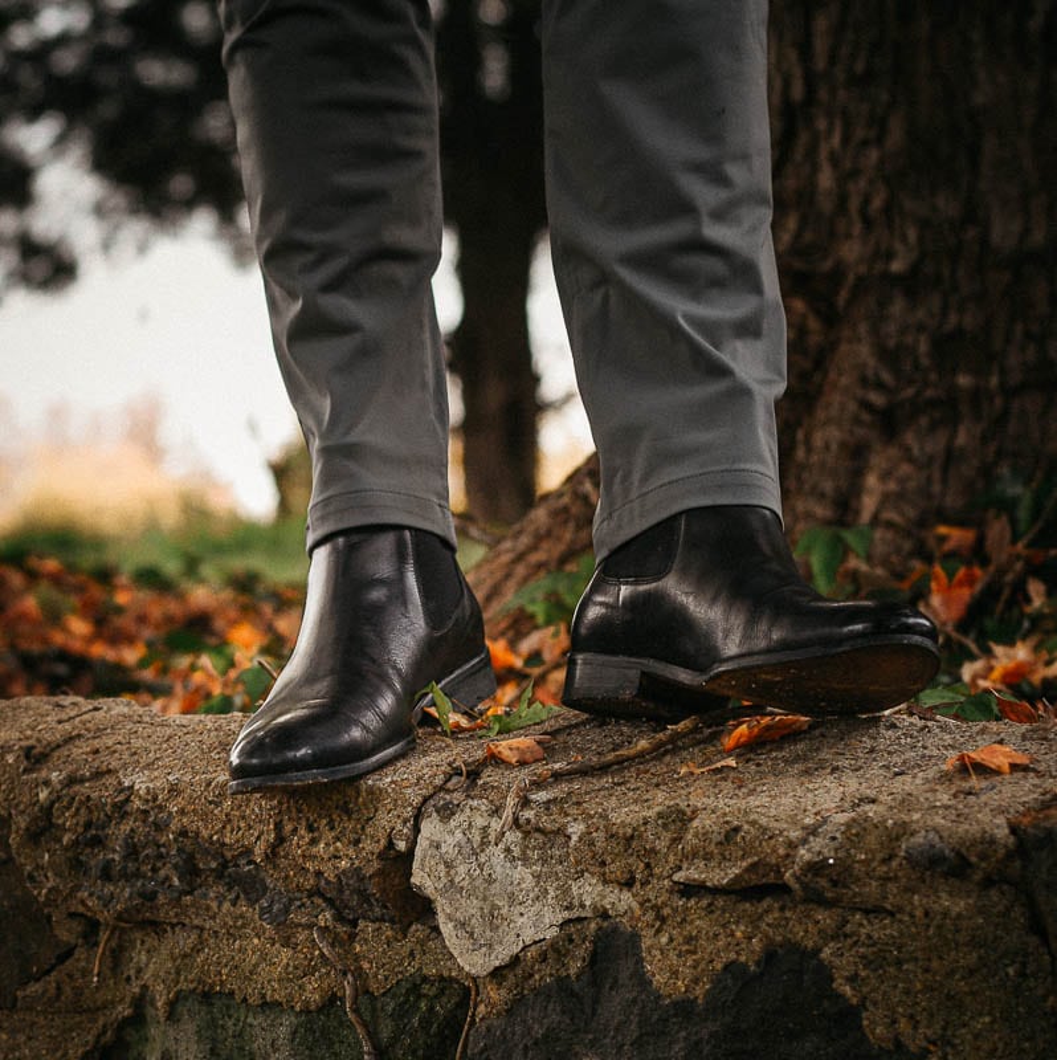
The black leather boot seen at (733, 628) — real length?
0.275m.
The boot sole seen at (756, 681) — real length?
0.269m.
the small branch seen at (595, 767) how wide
0.009m.
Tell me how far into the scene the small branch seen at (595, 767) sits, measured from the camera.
1.182m.
